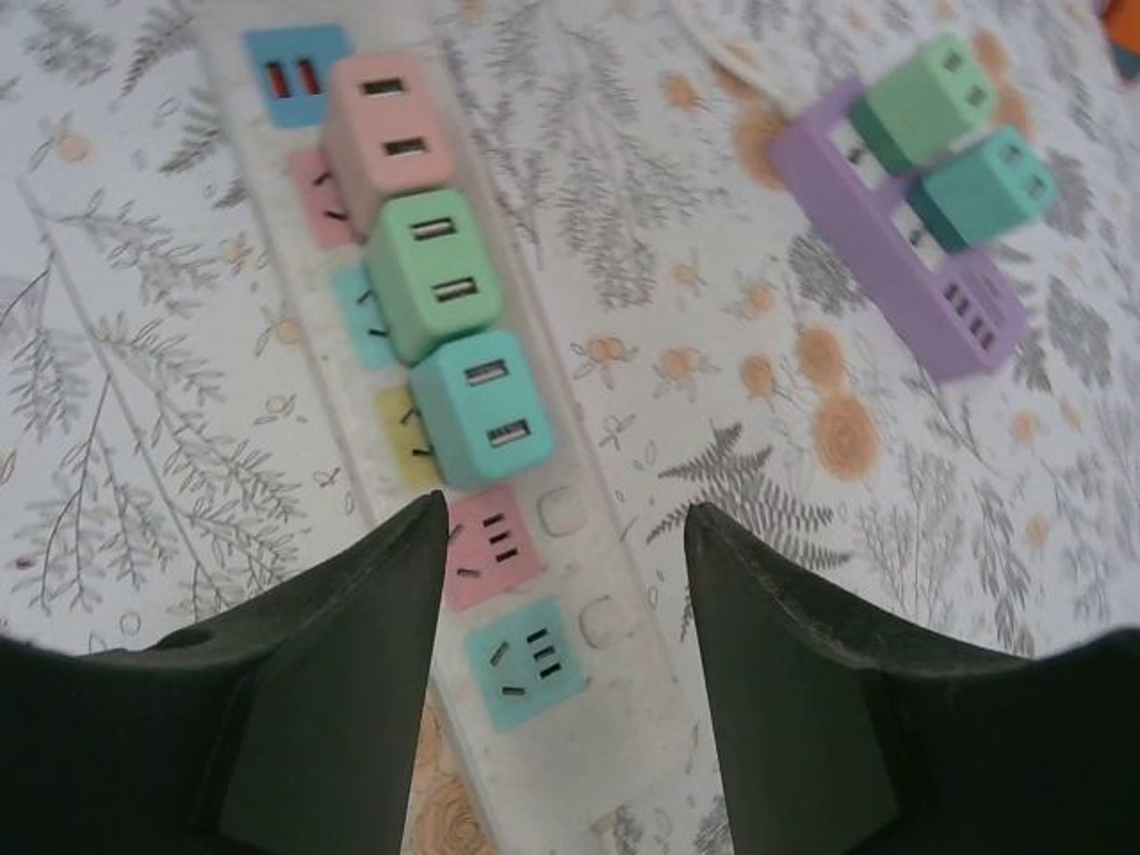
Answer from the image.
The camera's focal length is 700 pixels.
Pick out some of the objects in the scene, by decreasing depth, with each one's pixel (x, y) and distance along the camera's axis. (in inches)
1. purple block holder: [960, 317]; 13.4 in
2. teal block: [998, 186]; 11.7 in
3. teal block: [941, 95]; 11.5 in
4. pink block: [492, 551]; 9.2 in
5. teal block: [524, 663]; 9.2 in
6. teal block: [364, 317]; 9.0 in
7. pink block: [321, 202]; 9.0 in
8. teal block: [481, 410]; 7.6 in
9. pink block: [383, 138]; 7.6 in
10. teal block: [428, 264]; 7.6 in

